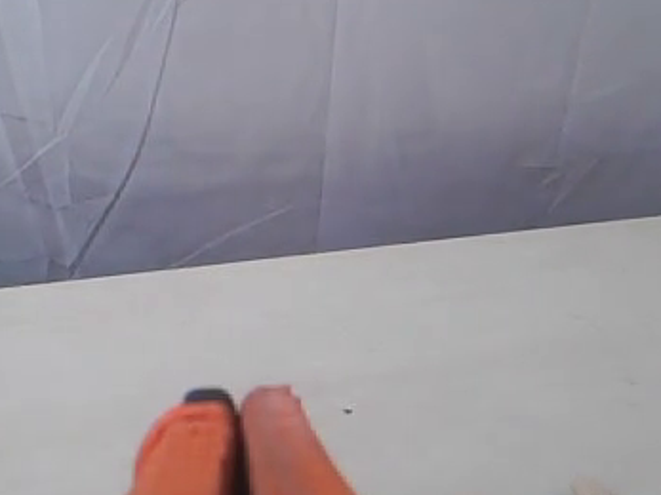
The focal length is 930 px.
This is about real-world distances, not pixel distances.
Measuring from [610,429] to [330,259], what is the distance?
0.26 m

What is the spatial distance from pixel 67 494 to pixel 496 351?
0.33 metres

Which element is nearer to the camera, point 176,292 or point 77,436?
point 77,436

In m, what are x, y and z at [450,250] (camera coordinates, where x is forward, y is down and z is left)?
(0.831, 0.002, -0.103)

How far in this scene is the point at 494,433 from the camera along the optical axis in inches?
24.81

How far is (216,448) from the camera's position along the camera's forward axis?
9.8 centimetres

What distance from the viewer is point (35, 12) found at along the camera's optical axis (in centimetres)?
73.1

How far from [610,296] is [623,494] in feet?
0.75

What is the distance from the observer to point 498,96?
0.90m

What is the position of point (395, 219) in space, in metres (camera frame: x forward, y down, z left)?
(0.959, -0.028, -0.065)

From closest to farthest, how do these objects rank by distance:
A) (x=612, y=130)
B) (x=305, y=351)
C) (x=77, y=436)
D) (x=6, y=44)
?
(x=77, y=436)
(x=305, y=351)
(x=6, y=44)
(x=612, y=130)

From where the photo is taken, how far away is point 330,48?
82.2 centimetres

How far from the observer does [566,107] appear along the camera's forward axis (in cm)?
93.5

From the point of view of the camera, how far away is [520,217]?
1.00m

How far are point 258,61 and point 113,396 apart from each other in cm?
33.4

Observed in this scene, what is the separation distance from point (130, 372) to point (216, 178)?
0.902ft

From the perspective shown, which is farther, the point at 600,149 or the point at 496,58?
the point at 600,149

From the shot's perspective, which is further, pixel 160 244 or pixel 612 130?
pixel 612 130

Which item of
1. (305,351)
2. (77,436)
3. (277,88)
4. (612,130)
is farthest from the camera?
(612,130)

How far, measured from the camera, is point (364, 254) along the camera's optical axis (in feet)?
2.66

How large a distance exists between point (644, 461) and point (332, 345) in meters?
0.21

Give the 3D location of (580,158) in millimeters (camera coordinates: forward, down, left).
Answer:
(979, -90, -249)

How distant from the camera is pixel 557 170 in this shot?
3.214 ft
